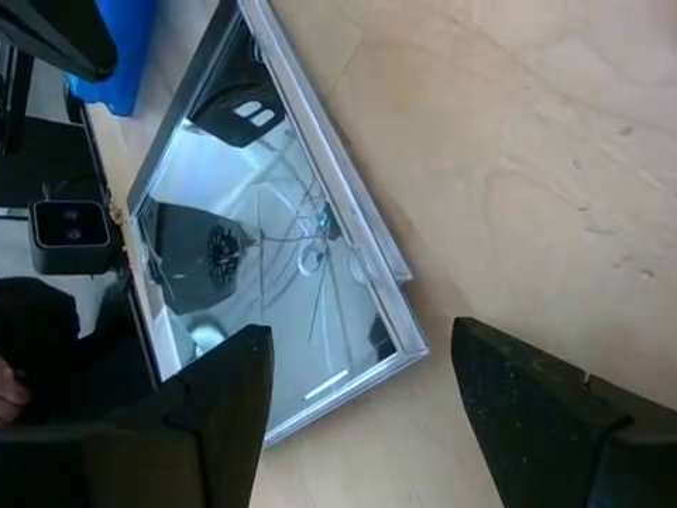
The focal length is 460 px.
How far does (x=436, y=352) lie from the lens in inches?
4.92

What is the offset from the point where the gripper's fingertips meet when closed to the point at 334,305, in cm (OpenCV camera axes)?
(-0.8, -0.2, 3.6)

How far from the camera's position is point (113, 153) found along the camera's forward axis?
1.106 feet

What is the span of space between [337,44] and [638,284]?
0.386 ft

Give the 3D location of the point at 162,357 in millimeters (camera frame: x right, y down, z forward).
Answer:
(-97, 57, 249)

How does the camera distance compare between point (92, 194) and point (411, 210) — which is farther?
point (92, 194)

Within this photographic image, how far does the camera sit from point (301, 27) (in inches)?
6.76

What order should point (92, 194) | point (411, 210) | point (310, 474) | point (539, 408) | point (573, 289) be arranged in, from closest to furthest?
point (539, 408) < point (573, 289) < point (411, 210) < point (310, 474) < point (92, 194)

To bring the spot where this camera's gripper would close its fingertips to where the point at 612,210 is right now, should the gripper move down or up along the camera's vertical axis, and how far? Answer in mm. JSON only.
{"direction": "up", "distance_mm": 27}

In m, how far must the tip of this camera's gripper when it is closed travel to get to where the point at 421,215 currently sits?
0.04

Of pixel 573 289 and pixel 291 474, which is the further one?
pixel 291 474

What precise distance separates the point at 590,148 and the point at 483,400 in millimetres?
57

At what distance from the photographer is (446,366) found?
123 mm

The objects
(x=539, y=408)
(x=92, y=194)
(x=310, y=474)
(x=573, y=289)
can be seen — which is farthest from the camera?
(x=92, y=194)

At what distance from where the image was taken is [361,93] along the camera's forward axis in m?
0.15

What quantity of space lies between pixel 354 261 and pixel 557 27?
7.7 centimetres

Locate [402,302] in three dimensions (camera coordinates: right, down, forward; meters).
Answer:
(0.017, 0.013, 0.126)

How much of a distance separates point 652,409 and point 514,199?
5.7cm

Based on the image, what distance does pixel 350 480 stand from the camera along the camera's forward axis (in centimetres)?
14.8

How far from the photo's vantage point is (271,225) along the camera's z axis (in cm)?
16.6

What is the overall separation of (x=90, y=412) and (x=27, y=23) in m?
0.37

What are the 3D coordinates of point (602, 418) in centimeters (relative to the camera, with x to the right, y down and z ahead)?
(3.6, 2.2, 6.3)

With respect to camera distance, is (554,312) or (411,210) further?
(411,210)

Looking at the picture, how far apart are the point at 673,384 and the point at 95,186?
0.39 meters

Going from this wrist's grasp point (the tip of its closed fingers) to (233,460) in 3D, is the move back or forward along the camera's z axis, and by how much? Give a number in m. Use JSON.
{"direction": "back", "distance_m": 0.037}

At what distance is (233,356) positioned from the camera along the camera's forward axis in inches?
3.20

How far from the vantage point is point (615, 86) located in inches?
3.74
